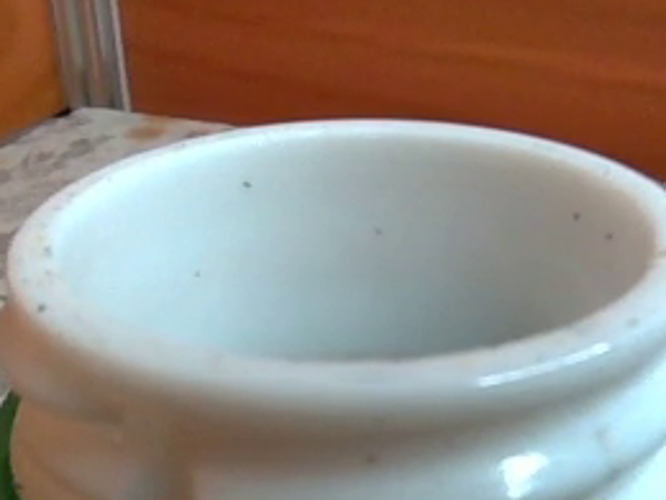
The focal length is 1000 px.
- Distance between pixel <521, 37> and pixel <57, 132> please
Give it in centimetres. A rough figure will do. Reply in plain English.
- Best guess: 32 cm.
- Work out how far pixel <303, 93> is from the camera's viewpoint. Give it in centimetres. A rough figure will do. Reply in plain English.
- Close to 73 cm.
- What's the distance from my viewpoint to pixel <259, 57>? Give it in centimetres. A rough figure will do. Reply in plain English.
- It's about 73 cm away.
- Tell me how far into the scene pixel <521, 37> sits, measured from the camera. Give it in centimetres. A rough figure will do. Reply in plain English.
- Roughly 65 cm.
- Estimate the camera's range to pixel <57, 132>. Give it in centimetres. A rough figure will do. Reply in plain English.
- It's roughly 71 cm from the lens.
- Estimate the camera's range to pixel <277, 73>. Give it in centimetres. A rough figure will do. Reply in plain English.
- Depth: 73 cm.
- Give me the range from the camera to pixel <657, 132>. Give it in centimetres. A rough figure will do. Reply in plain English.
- That's 63 cm.
